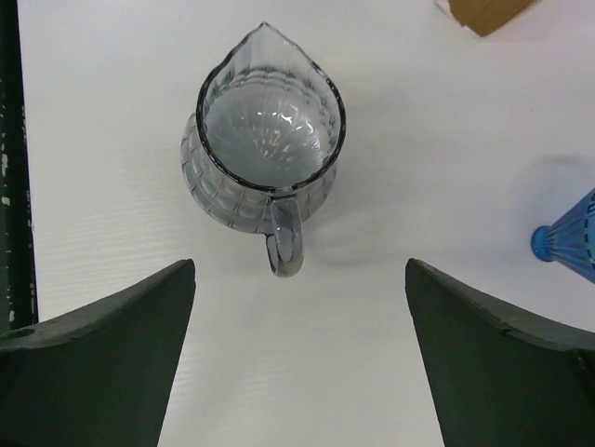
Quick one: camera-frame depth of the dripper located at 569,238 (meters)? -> The dripper located at 569,238 sits about 0.259 m away.
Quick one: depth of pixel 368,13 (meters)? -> Pixel 368,13 sits about 0.303 m away.
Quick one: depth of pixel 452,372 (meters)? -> Pixel 452,372 sits about 0.103 m away.
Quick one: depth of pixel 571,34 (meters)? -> Pixel 571,34 sits about 0.340 m away.
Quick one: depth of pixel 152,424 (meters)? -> Pixel 152,424 sits about 0.107 m away.
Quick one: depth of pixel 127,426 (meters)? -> Pixel 127,426 sits about 0.093 m away.
